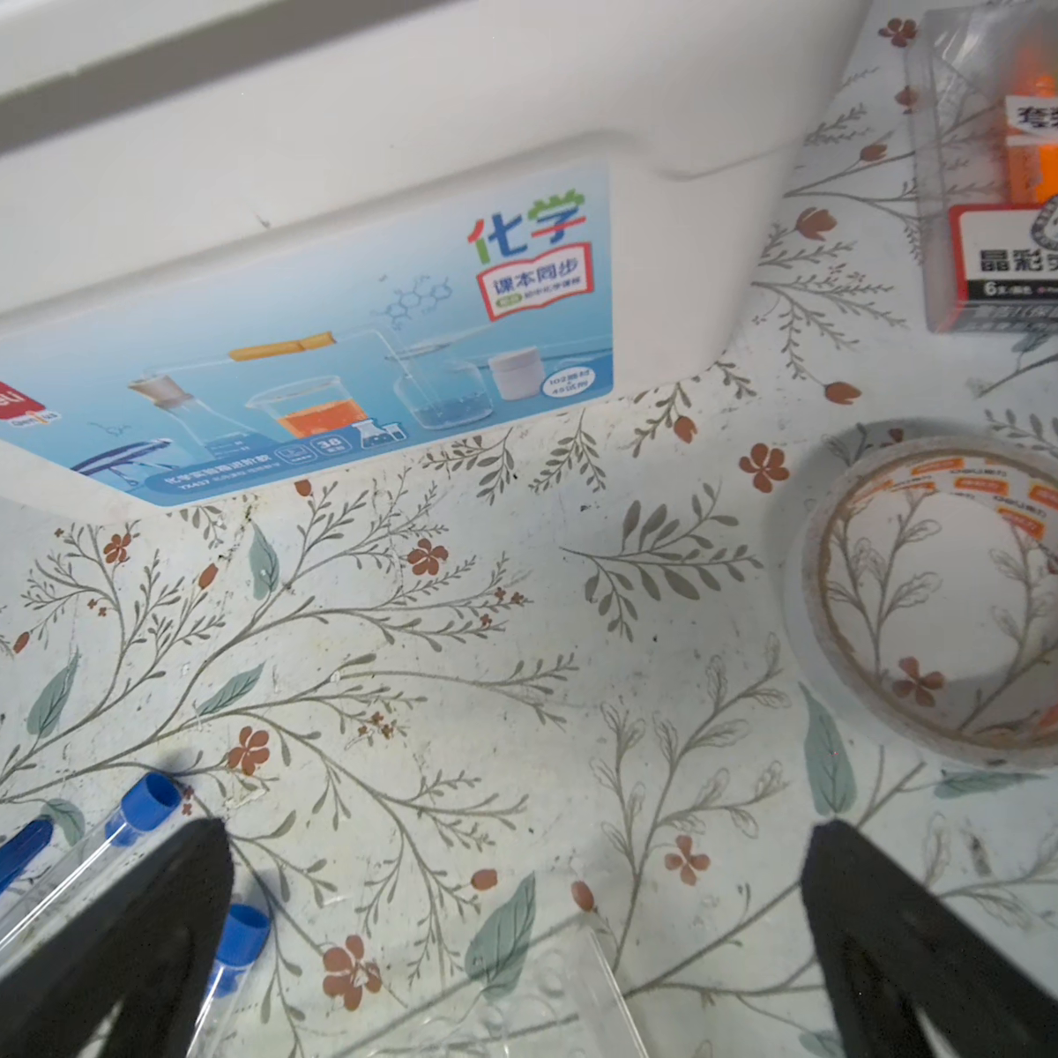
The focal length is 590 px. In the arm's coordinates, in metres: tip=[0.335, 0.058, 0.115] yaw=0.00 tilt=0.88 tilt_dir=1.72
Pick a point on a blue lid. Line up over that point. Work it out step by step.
Blue lid: pixel (246, 931)
Spot straight below the gripper: (568, 817)
Gap right in the image ≈ -0.100 m
Gap up in the image ≈ -0.029 m
Image right, in the arm's axes = (cos(yaw), sin(yaw)) = (cos(0.00), sin(0.00)) = (1.000, 0.000)
Image up, in the arm's axes = (-sin(yaw), cos(yaw)) = (0.000, 1.000)
Move = gap right · image right + gap up · image up = -0.100 · (1.000, 0.000) + (-0.029) · (0.000, 1.000) = (-0.100, -0.029) m
New position = tip + move = (0.335, 0.058) + (-0.100, -0.029) = (0.235, 0.029) m
Length of the move = √((-0.100)² + (-0.029)²) = 0.104 m
Lined up before moving (within 0.02 m)? 0.104 ≥ 0.02, so no
